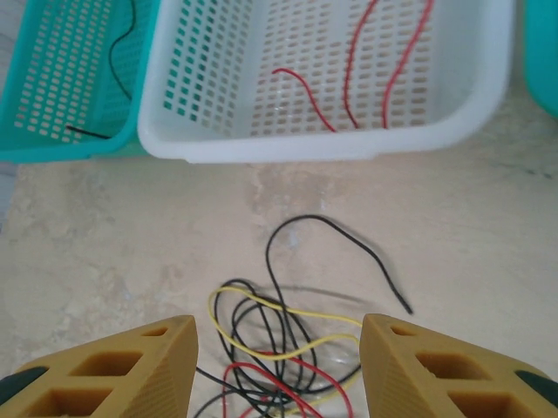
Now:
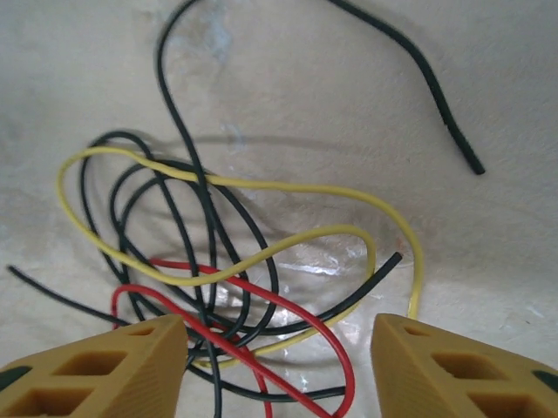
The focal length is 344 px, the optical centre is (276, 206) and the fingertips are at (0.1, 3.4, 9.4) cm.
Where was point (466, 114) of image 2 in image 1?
[402, 286]
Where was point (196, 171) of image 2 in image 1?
[279, 303]
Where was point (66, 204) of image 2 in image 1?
[207, 316]
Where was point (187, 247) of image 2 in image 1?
[272, 344]
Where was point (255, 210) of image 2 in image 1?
[307, 326]
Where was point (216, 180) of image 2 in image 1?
[288, 309]
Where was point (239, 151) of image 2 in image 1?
[299, 294]
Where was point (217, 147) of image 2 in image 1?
[289, 292]
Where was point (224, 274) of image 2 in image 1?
[289, 355]
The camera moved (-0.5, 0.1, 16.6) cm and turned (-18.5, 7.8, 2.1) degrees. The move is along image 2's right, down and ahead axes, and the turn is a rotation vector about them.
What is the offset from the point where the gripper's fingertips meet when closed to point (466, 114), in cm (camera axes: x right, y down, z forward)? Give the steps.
In image 1: (402, 286)
Lens distortion: small
With the camera's turn undone = (402, 286) rotated by (18.5, -7.8, -2.1) degrees = (350, 169)
Disparity in x = 350 - 466 = -116 px
Pixels from centre = 350 - 276 = 74 px
Depth = (focal length * move right - pixels from centre * move ahead) / disparity = (344 * (-0.5) - 74 * 16.6) / (-116) = (-172 - 1228.4) / (-116) = -1400.4 / (-116) = 12.1 cm
Right of the camera = (x - centre x) * depth / focal length = (466 - 276) * 12.1 / 344 = 6.7 cm
Down from the camera = (y - centre y) * depth / focal length = (114 - 206) * 12.1 / 344 = -3.2 cm
From the fingertips = (right, down, depth) - fingertips = (6.7, -3.2, 12.1) - (0.1, 3.4, 9.4) = (6.6, -6.6, 2.7) cm
Between the fingers? no
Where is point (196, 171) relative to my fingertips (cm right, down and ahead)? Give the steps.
In image 1: (279, 303)
Lens distortion: small
With the camera's turn undone = (279, 303) rotated by (18.5, -7.8, -2.1) degrees = (234, 190)
Disparity in x = 234 - 196 = 38 px
Pixels from centre = 234 - 276 = -42 px
Depth = (focal length * move right - pixels from centre * move ahead) / disparity = (344 * (-0.5) - (-42) * 16.6) / 38 = (-172 - (-697.2)) / 38 = 525.2 / 38 = 13.8 cm
Right of the camera = (x - centre x) * depth / focal length = (196 - 276) * 13.8 / 344 = -3.2 cm
Down from the camera = (y - centre y) * depth / focal length = (171 - 206) * 13.8 / 344 = -1.4 cm
From the fingertips = (right, down, depth) - fingertips = (-3.2, -1.4, 13.8) - (0.1, 3.4, 9.4) = (-3.3, -4.8, 4.4) cm
Between the fingers? no
